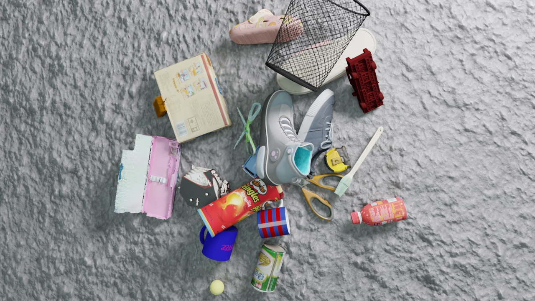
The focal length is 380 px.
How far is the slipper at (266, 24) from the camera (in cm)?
101.1
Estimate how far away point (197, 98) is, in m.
1.027
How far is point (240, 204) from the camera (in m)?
0.957
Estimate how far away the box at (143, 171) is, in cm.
107.8
